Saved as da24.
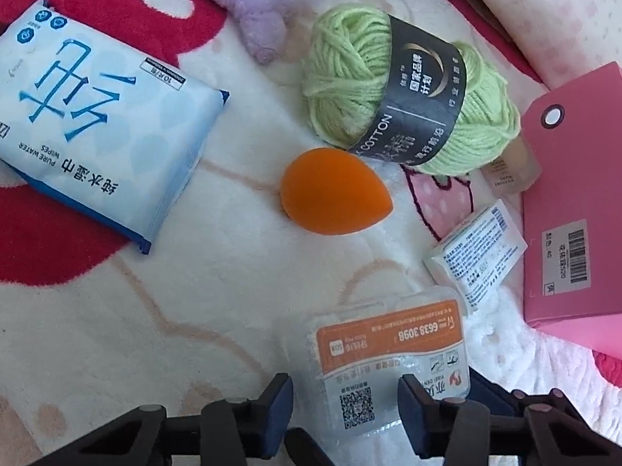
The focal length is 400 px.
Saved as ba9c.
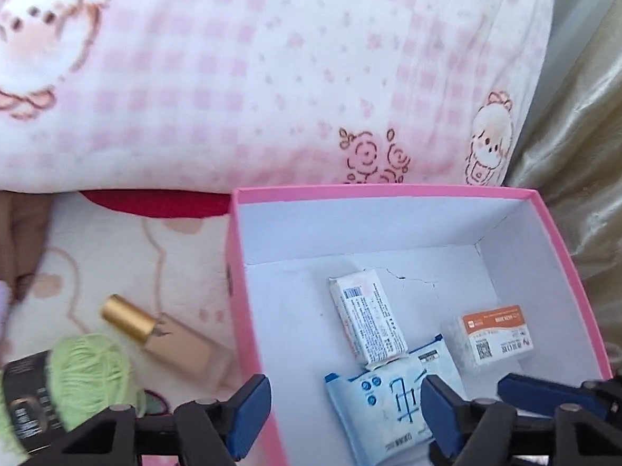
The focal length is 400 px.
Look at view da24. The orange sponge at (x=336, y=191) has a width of 4 cm.
